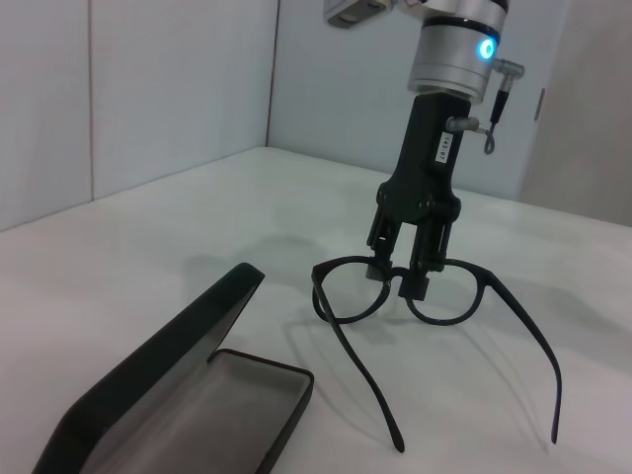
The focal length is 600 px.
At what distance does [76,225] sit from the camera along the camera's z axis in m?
0.577

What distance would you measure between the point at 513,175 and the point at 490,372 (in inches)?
19.51

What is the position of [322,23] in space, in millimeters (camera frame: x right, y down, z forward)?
(19, -319, 885)

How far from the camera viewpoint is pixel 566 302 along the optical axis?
0.556 meters

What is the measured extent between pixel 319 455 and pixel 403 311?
192 millimetres

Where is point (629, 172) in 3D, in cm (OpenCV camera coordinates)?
(43.3, -9.3, 82.3)

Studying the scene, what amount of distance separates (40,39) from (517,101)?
0.596m

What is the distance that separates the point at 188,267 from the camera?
1.732 ft

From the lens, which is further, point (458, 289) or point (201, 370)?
point (458, 289)

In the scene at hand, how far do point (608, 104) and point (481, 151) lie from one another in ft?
0.556

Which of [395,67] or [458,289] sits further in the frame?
[395,67]

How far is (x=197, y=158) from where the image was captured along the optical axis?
2.639 ft

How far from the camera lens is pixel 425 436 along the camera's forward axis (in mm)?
355

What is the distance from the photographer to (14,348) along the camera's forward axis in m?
0.388

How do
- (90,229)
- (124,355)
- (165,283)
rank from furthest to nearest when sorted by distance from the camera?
(90,229) → (165,283) → (124,355)

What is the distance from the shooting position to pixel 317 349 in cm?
42.9

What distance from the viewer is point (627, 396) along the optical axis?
0.422 m

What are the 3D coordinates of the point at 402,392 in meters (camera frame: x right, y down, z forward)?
(0.060, 0.099, 0.394)

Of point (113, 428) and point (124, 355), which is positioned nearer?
point (113, 428)

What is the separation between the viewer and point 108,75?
0.606 metres

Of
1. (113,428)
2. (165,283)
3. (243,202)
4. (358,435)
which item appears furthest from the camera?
(243,202)

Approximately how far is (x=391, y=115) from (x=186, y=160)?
313mm

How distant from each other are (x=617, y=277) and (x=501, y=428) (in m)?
0.334
